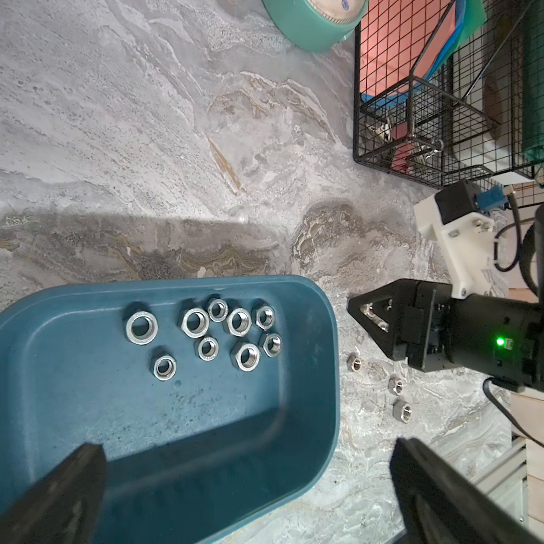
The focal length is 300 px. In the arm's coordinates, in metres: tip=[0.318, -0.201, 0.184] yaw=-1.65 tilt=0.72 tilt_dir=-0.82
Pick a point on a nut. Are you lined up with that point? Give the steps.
Nut: at (246, 354)
Where the gripper would land if it went straight down: (140, 355)
Error right in the picture ≈ 0.095 m
Error up in the picture ≈ -0.009 m
Picture right, in the arm's axes = (cos(yaw), sin(yaw)) = (cos(-1.65), sin(-1.65)) = (-0.079, -0.997)
Picture up, in the arm's axes = (-sin(yaw), cos(yaw)) = (0.997, -0.079)
Move = error right · picture right + error up · picture up = 0.095 · (-0.079, -0.997) + (-0.009) · (0.997, -0.079) = (-0.016, -0.094) m
Goal = tip + move = (0.318, -0.201) + (-0.016, -0.094) = (0.302, -0.295) m
Length of the move = √((-0.016)² + (-0.094)²) = 0.095 m
Lined up (within 0.02 m)? 0.095 ≥ 0.02, so no
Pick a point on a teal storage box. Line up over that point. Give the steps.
Teal storage box: at (219, 440)
Where the gripper would land if it went straight down: (140, 355)
Error right in the picture ≈ 0.067 m
Error up in the picture ≈ -0.077 m
Picture right, in the arm's axes = (cos(yaw), sin(yaw)) = (cos(-1.65), sin(-1.65)) = (-0.079, -0.997)
Picture up, in the arm's axes = (-sin(yaw), cos(yaw)) = (0.997, -0.079)
Move = error right · picture right + error up · picture up = 0.067 · (-0.079, -0.997) + (-0.077) · (0.997, -0.079) = (-0.082, -0.061) m
Goal = tip + move = (0.318, -0.201) + (-0.082, -0.061) = (0.236, -0.262) m
Length of the move = √((-0.082)² + (-0.061)²) = 0.102 m
Lined up before moving (within 0.02 m)? 0.102 ≥ 0.02, so no
